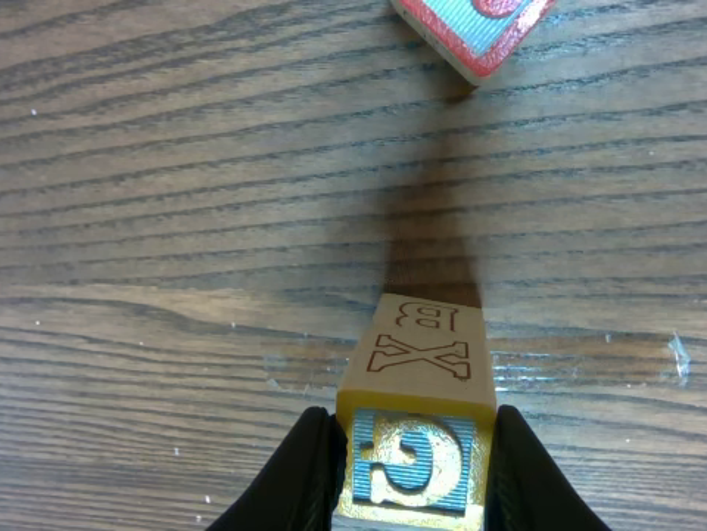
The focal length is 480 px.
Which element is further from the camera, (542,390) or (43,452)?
(43,452)

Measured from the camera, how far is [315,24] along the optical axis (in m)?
0.13

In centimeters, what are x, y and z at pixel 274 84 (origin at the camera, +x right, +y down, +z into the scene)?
(-2.1, -5.0, 13.4)

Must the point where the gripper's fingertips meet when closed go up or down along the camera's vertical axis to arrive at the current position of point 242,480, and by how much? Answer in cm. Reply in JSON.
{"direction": "down", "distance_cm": 4.4}

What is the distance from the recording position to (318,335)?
15.4cm

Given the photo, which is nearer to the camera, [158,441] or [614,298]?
[614,298]

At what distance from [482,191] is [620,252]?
0.04 metres

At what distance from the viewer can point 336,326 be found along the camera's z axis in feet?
0.50

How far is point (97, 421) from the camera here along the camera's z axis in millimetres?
183

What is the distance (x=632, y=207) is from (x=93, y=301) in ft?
0.56

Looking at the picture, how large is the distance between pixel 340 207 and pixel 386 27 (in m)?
0.05

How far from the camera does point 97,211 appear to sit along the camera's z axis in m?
0.16

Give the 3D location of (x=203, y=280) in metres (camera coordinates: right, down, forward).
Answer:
(-0.047, 0.005, 0.157)

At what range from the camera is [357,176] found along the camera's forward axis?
0.14m

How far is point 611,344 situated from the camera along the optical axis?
0.14 meters

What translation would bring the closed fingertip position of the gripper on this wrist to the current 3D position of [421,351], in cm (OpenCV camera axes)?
(0.8, -1.5, 1.2)

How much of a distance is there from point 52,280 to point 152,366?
0.04 m

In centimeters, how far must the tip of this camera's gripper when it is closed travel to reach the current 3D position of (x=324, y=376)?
6.6

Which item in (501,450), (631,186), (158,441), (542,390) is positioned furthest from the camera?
(158,441)

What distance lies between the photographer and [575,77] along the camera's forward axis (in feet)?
0.39

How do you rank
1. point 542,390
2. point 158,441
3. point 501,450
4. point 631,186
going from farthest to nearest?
point 158,441 → point 542,390 → point 631,186 → point 501,450

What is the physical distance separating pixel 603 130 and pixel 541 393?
3.14 inches

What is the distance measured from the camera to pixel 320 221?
143 mm

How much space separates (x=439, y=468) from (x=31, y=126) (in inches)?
6.01

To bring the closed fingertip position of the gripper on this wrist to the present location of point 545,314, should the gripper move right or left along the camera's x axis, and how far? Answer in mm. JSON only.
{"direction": "right", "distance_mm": 49}

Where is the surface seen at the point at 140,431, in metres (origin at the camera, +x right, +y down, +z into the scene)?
(-0.077, 0.060, 0.181)

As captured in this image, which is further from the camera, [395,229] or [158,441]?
[158,441]
